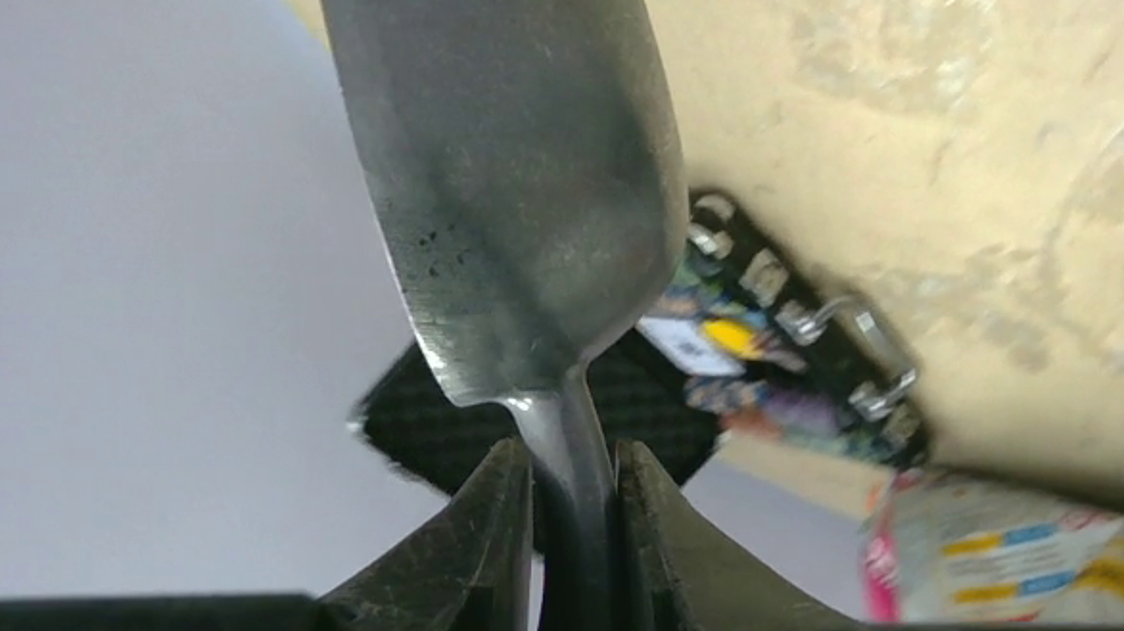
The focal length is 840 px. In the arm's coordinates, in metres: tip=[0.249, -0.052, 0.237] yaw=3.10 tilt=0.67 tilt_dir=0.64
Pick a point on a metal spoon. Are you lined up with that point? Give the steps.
Metal spoon: pixel (505, 135)
Going straight down, the gripper lands: above the picture
Gap right in the picture ≈ -0.024 m
Gap up in the picture ≈ 0.065 m, after correcting for the viewing angle (in raw pixels, the point is below the landing spot)
Picture right, in the arm's axes = (cos(yaw), sin(yaw)) = (cos(3.10), sin(3.10)) = (-0.999, 0.042)
Picture up, in the arm's axes = (-sin(yaw), cos(yaw)) = (-0.042, -0.999)
Move = gap right × picture right + gap up × picture up = -0.024 × (-0.999, 0.042) + 0.065 × (-0.042, -0.999) = (0.021, -0.066) m
New position = tip + move = (0.249, -0.052) + (0.021, -0.066) = (0.270, -0.118) m
Distance to move = √(0.021² + (-0.066)²) = 0.069 m
Lined up (within 0.02 m)? 0.069 ≥ 0.02, so no
